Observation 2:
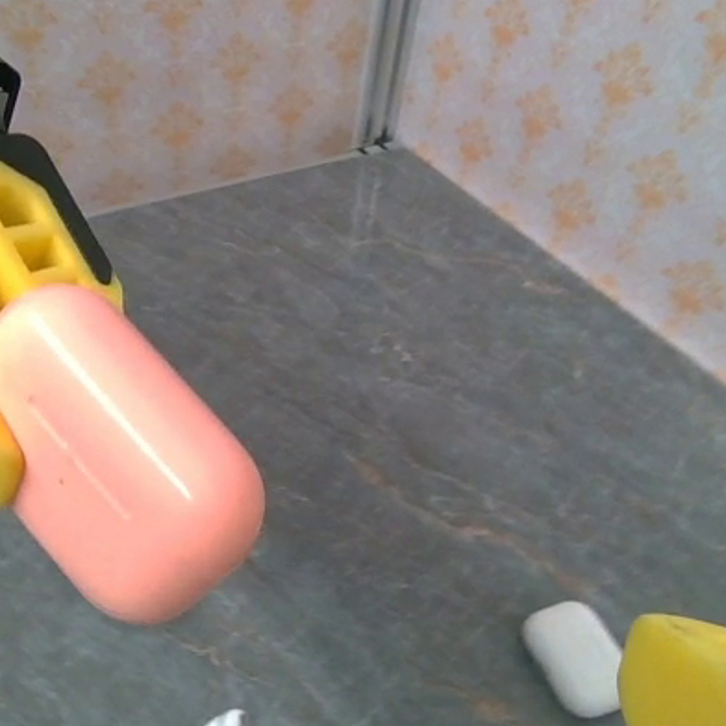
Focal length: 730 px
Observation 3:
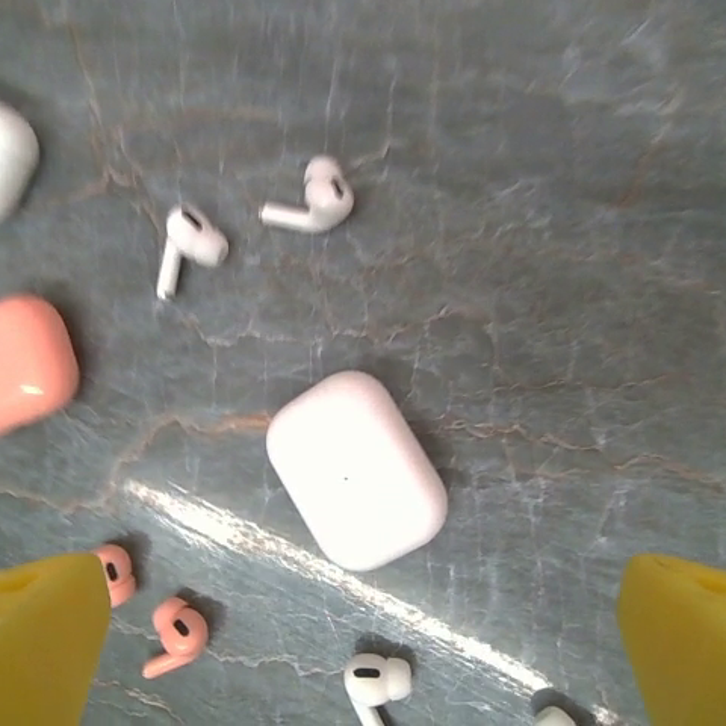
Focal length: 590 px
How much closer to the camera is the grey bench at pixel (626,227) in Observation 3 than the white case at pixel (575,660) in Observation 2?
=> 0.200 m
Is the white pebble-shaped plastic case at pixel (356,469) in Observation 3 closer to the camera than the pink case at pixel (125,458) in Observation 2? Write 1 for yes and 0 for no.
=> 0
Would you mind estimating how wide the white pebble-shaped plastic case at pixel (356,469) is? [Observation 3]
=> Roughly 0.043 m
